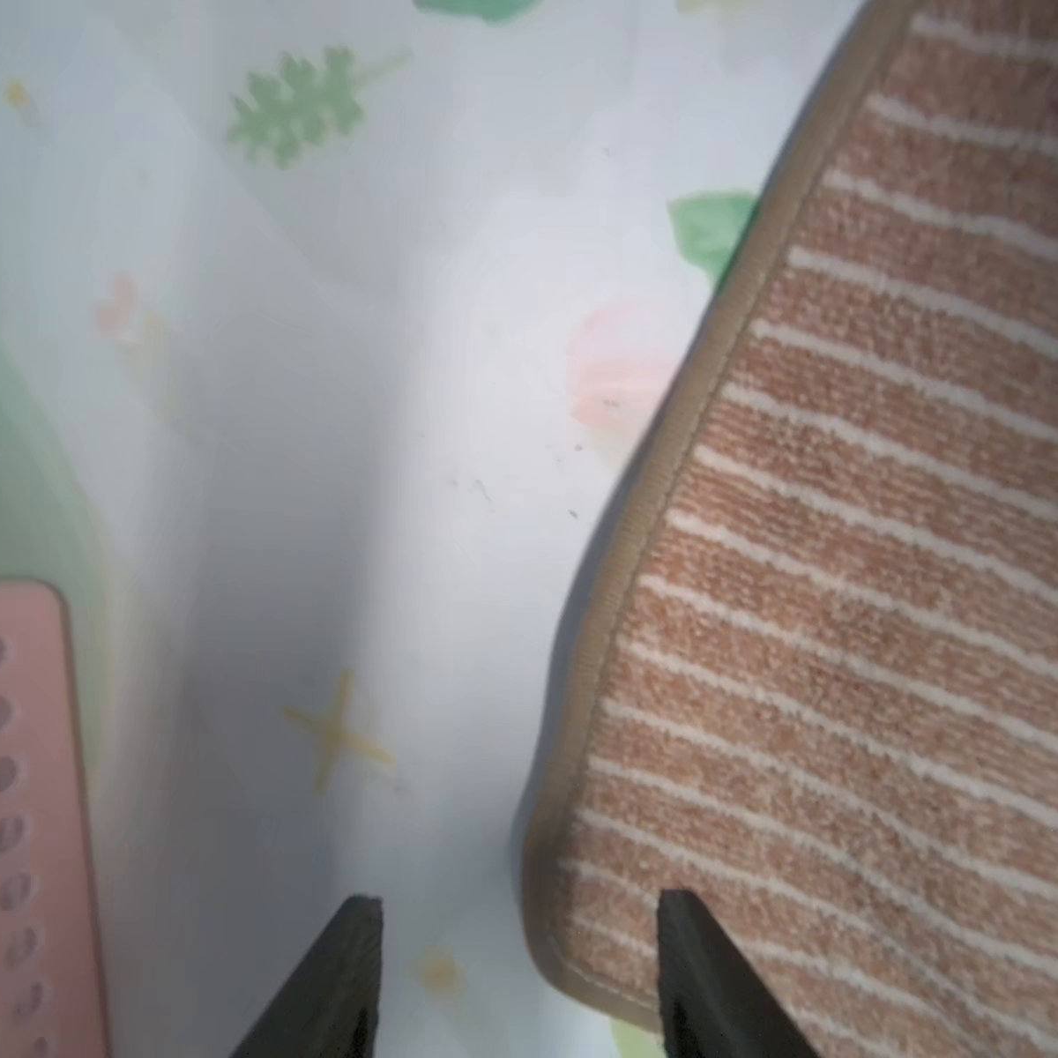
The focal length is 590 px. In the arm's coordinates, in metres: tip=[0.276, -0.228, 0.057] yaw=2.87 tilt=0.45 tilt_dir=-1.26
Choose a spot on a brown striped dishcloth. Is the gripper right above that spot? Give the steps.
Brown striped dishcloth: at (975, 703)
Spot straight below the gripper: (572, 765)
Offset right in the image ≈ 0.080 m
Offset up in the image ≈ 0.020 m
Image right, in the arm's axes = (cos(yaw), sin(yaw)) = (cos(2.87), sin(2.87)) = (-0.963, 0.268)
Image up, in the arm's axes = (-sin(yaw), cos(yaw)) = (-0.268, -0.963)
Move = offset right × image right + offset up × image up = 0.080 × (-0.963, 0.268) + 0.020 × (-0.268, -0.963) = (-0.082, 0.002) m
Goal = tip + move = (0.276, -0.228) + (-0.082, 0.002) = (0.194, -0.226) m
Distance to move = √((-0.082)² + 0.002²) = 0.082 m
Lined up (within 0.02 m)? 0.082 ≥ 0.02, so no
